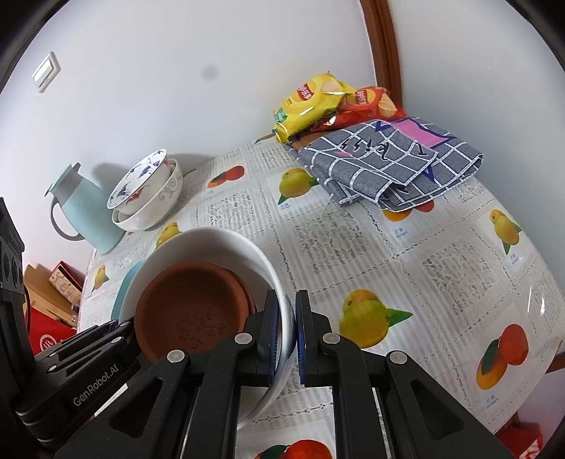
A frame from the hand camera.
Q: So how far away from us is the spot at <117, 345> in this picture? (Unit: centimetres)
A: 7.7
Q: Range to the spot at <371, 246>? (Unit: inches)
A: 9.8
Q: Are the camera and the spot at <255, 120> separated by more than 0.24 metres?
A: Yes
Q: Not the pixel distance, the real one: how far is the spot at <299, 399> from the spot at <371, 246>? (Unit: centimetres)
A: 18.9
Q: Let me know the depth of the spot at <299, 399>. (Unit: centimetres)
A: 17.0
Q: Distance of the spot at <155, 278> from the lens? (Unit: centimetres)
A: 11.8
